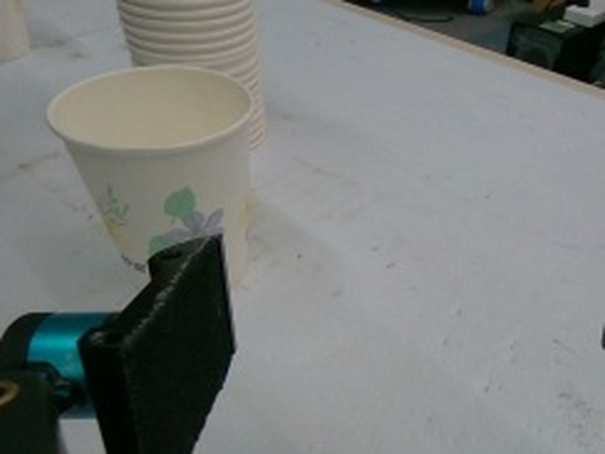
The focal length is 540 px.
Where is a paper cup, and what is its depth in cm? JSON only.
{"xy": [147, 122], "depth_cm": 23.0}
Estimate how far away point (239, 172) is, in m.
0.211
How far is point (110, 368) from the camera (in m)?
0.069
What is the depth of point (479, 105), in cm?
40.2
